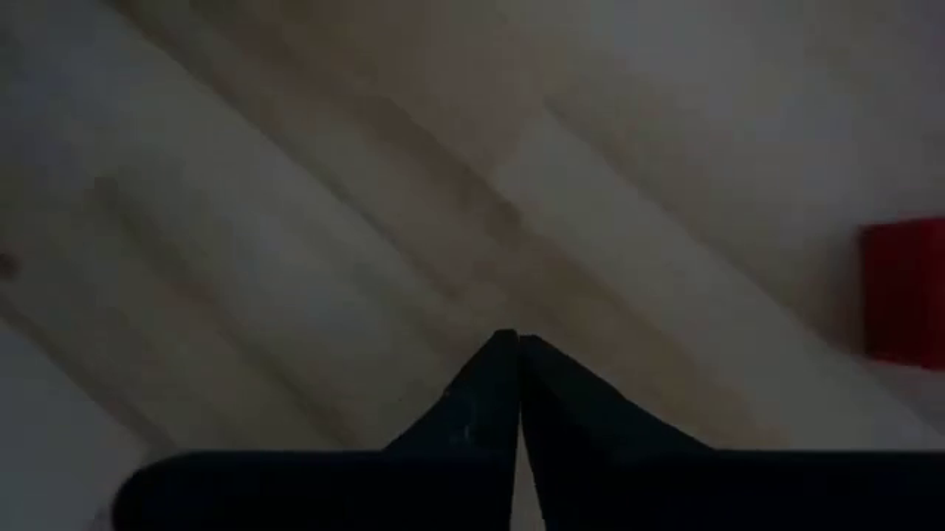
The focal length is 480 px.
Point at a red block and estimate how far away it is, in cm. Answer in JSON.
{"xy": [902, 288], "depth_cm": 10.6}
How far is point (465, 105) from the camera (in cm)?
11.6
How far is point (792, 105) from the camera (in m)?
0.12
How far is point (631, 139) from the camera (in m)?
0.12
